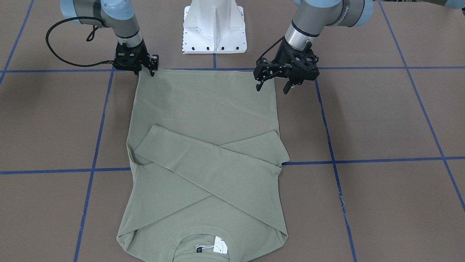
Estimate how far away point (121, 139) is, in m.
0.856
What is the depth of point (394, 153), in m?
0.884
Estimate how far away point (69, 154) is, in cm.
82.6
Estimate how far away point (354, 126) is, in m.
0.920
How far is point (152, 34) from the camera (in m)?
1.067
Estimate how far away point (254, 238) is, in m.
0.741
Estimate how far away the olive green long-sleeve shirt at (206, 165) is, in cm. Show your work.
Edges: (128, 165), (284, 165)
Actual span ≈ 51.0 cm
Span in pixels = 284 - 128 = 156 px
Focal length ≈ 250 px
Distance from the camera = focal length × actual span / span in pixels = 250 × 51.0 / 156 = 81.7 cm
